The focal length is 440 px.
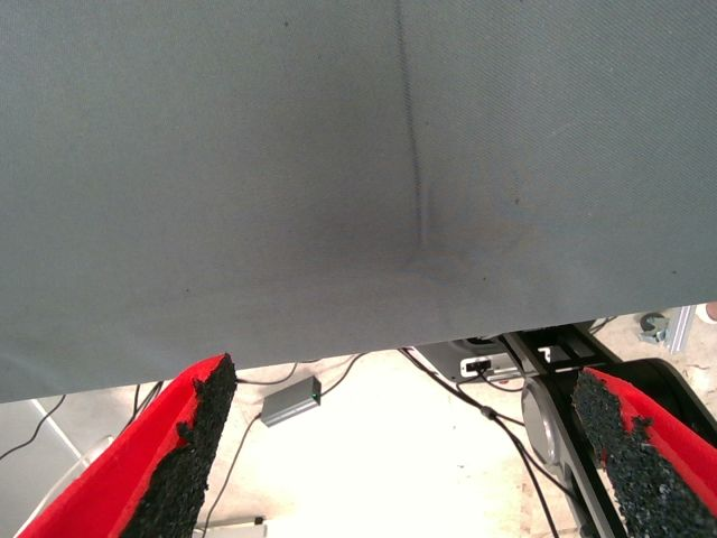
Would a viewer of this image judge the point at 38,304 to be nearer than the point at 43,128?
No

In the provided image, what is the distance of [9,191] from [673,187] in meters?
0.317

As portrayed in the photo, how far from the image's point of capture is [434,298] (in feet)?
0.791

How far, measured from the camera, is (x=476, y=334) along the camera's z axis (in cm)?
25.5

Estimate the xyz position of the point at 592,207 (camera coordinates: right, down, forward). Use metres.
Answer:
(0.114, -0.033, 0.218)

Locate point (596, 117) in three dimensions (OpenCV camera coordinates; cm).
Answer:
(10.4, -7.0, 19.4)

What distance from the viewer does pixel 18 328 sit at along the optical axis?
237 mm

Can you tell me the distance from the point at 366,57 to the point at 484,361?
3.014 feet

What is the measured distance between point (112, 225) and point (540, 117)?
0.206 meters

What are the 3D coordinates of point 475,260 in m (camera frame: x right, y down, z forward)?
(0.058, -0.007, 0.230)

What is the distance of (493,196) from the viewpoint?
0.212 m

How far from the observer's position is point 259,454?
1633 mm

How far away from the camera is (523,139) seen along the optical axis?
0.198 meters

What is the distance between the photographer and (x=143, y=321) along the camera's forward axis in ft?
0.782

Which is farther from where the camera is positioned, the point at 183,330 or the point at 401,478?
the point at 401,478

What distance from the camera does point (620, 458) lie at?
83 millimetres

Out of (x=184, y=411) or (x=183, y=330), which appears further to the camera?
(x=183, y=330)

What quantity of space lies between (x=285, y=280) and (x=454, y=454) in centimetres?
163.9

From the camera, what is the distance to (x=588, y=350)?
0.680 metres

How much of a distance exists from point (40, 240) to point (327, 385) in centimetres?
130.8

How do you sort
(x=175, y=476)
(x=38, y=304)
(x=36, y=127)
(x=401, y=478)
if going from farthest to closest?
(x=401, y=478)
(x=38, y=304)
(x=36, y=127)
(x=175, y=476)

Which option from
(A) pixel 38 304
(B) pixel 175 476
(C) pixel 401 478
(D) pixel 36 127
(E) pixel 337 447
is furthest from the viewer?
(C) pixel 401 478

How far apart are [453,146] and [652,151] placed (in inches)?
3.79
